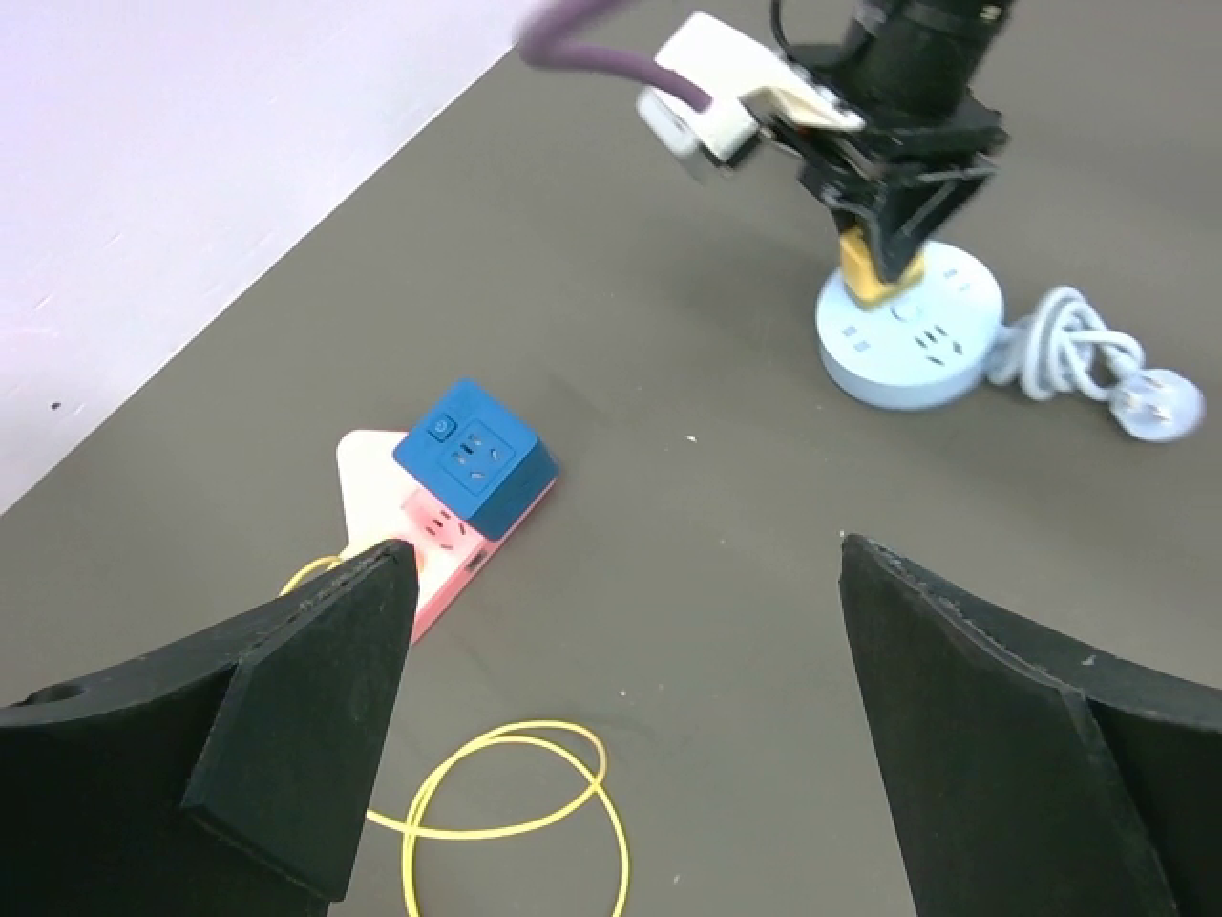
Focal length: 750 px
Operator: If a detector's box slid from the yellow plug located at (x=863, y=281) onto the blue cube plug located at (x=468, y=449) by mistake, did it slide right or left?
Robot: Left.
Operator: If the camera had to dodge the pink power strip, which way should it dodge, right or left?
Robot: Right.
Operator: After a vertical flip of this frame, where would the pink power strip appear: right or left?
Robot: Left.
Operator: If the yellow plug located at (x=863, y=281) rolls and bumps the blue cube plug located at (x=468, y=449), does the blue cube plug located at (x=468, y=449) get pushed right or left as the camera sees it?
Robot: Left.
